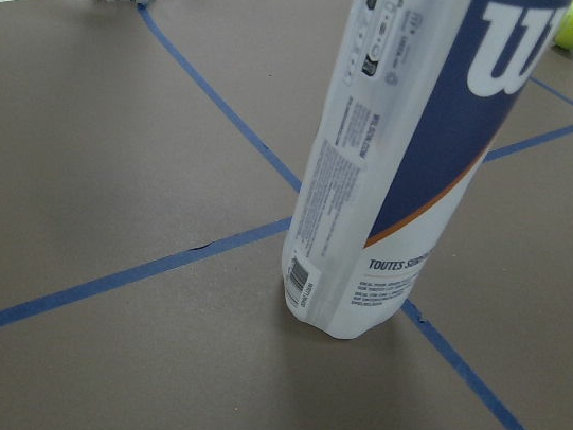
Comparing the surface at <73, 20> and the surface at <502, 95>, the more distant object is the surface at <73, 20>.
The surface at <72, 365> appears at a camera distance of 24.3 cm.
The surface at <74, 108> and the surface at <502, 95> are 33.8 cm apart.
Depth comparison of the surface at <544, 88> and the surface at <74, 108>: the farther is the surface at <544, 88>.
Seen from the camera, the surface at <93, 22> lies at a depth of 51.0 cm.
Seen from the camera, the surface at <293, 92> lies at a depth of 48.1 cm.
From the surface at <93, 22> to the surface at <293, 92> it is 22.8 cm.
